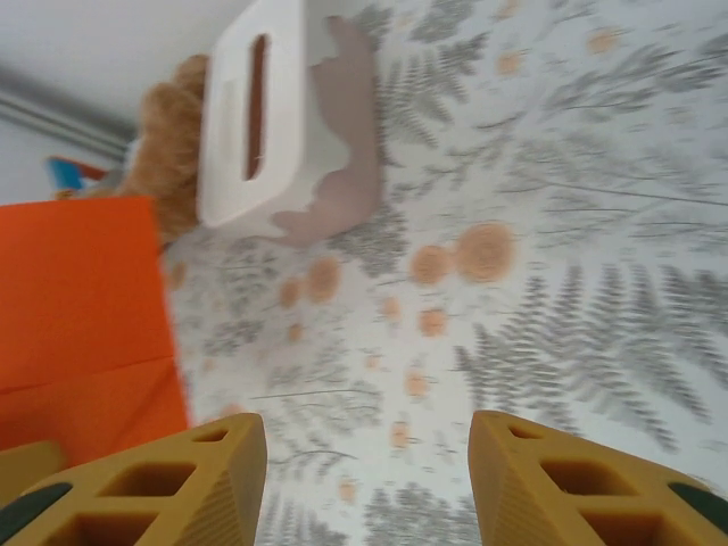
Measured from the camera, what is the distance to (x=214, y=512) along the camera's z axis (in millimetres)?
66

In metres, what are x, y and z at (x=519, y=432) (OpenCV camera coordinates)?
(0.028, 0.030, 0.082)

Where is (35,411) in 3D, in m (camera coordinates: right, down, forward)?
(-0.170, 0.072, 0.228)

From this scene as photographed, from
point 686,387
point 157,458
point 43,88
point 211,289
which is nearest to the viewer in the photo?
point 157,458

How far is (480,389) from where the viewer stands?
267 millimetres

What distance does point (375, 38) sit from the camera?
1.300ft

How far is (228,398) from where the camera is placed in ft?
1.420

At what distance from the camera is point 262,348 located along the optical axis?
1.357 feet

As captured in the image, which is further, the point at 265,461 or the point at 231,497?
the point at 265,461

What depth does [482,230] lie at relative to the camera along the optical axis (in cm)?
28.8

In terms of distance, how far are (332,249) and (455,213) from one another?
0.117 meters

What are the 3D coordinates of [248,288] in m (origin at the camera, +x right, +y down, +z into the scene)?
(-0.116, 0.016, 0.447)

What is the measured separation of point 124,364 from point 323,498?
174mm

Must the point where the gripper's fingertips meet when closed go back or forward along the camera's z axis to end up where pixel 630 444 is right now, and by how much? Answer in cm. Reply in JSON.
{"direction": "forward", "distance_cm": 11.8}

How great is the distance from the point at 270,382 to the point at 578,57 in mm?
337

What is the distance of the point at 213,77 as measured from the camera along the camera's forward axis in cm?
39.2

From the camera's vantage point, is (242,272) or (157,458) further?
(242,272)

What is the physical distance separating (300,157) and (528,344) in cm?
17.9

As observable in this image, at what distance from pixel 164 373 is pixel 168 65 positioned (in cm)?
56.8

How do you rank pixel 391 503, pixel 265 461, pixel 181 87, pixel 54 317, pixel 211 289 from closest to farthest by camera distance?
pixel 265 461 < pixel 54 317 < pixel 391 503 < pixel 181 87 < pixel 211 289

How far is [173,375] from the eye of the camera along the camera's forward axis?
263 mm

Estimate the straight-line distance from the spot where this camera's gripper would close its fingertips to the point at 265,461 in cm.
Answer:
2.3

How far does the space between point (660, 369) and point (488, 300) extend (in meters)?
0.096

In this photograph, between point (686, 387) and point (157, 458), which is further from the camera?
point (686, 387)

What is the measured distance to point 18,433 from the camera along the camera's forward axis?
0.734ft

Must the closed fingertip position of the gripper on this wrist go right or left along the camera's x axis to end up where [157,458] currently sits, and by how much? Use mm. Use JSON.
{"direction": "left", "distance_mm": 34}

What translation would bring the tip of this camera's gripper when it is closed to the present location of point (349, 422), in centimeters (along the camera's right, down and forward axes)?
(-1.2, 7.6, 23.4)
